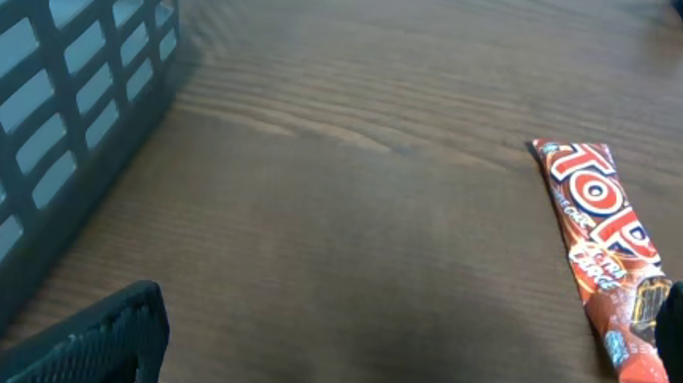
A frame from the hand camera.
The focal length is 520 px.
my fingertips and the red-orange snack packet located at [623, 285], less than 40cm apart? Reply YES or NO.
YES
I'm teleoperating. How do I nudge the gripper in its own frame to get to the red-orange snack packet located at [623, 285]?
right: 10.4cm, down: 10.2cm and forward: 11.6cm
